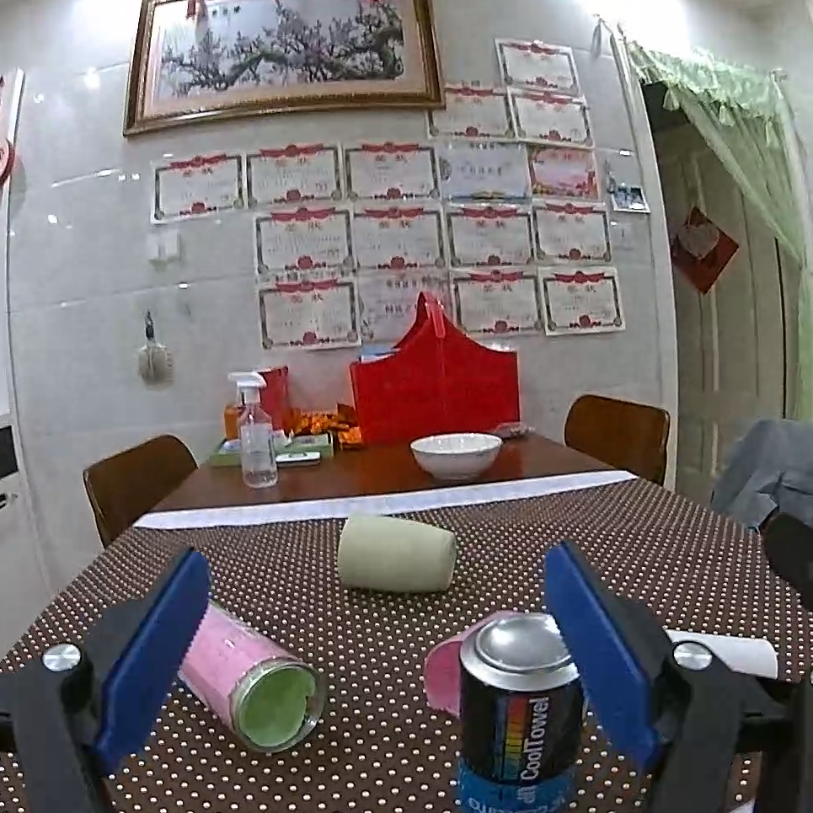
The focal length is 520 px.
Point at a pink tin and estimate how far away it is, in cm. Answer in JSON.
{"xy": [248, 686], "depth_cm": 27.5}
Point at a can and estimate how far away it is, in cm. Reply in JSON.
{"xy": [521, 728], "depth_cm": 19.4}
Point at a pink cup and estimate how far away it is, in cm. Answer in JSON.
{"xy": [446, 673], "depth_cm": 32.3}
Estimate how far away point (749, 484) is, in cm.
74.5
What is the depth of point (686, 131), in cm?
197.1
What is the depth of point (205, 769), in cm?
26.4
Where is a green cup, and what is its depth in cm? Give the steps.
Location: (397, 555)
Edge pixels: (337, 549), (456, 562)
Size in pixels = sqrt((456 - 337)**2 + (562 - 549)**2) = 120 px
Real size ~ 11.7 cm
Distance = focal length * real size / size in pixels = 520 * 11.7 / 120 = 50.7 cm
